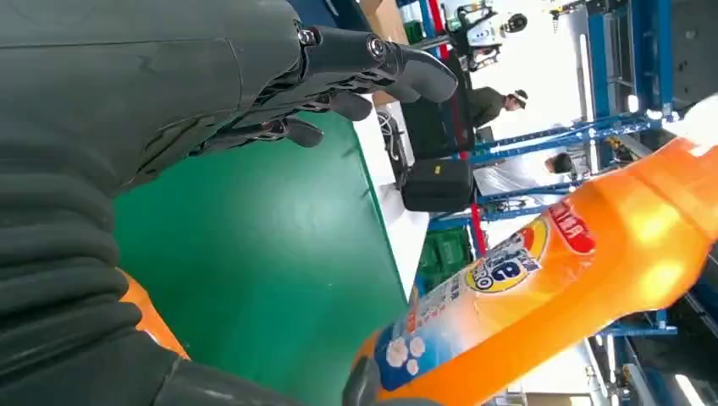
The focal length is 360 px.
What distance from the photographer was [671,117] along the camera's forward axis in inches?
79.25

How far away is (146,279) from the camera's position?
0.33 m

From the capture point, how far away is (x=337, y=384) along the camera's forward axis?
61.3 centimetres

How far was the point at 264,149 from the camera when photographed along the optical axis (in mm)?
535
